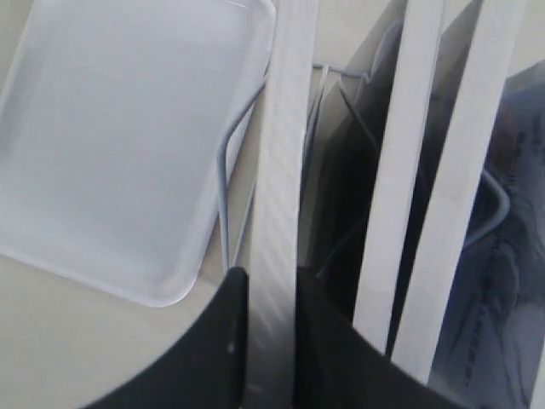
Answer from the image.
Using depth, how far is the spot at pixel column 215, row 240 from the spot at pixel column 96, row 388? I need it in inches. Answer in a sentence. A straight line from the spot at pixel column 215, row 240 to the spot at pixel column 96, row 388 would be 5.9 in long.
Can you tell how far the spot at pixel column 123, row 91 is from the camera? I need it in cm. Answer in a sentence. The camera sees the spot at pixel column 123, row 91 at a depth of 34.8 cm.
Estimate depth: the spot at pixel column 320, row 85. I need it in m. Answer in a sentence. The spot at pixel column 320, row 85 has a depth from the camera of 0.333 m.
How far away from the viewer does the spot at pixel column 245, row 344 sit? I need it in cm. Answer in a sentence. The range from the camera to the spot at pixel column 245, row 344 is 9.1 cm.
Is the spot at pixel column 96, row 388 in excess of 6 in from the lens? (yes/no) Yes.
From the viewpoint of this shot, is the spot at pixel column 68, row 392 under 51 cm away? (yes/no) Yes.
